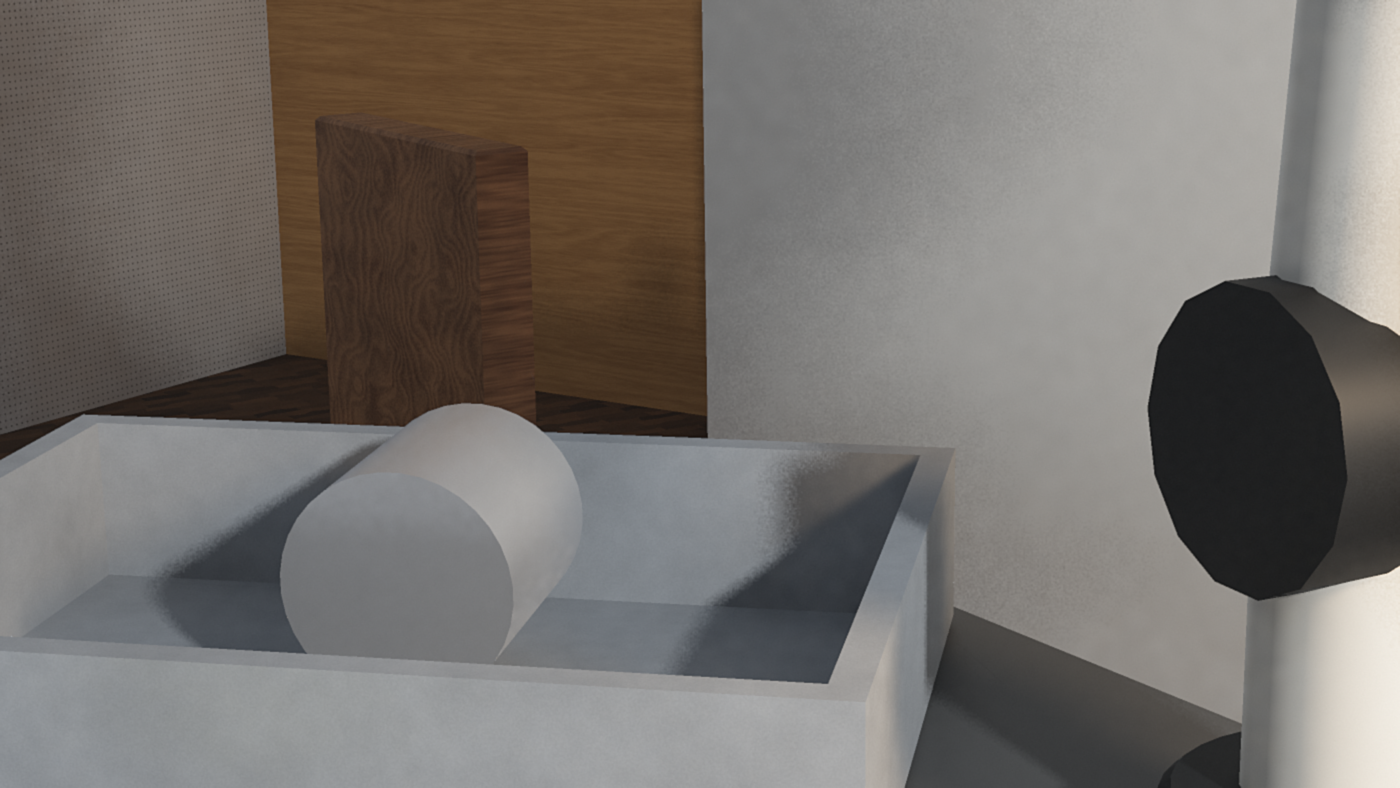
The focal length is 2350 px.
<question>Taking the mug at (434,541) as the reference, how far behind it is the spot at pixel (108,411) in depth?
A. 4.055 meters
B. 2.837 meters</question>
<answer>A</answer>
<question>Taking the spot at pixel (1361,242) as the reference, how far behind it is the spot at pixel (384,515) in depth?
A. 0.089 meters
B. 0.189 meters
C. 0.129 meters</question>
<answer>B</answer>
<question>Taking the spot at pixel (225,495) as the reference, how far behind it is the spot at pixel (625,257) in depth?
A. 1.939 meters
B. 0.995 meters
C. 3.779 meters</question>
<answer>C</answer>
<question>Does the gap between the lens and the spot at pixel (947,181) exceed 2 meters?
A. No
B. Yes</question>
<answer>A</answer>
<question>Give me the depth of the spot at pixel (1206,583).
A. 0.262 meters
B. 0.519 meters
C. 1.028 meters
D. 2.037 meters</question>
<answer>C</answer>
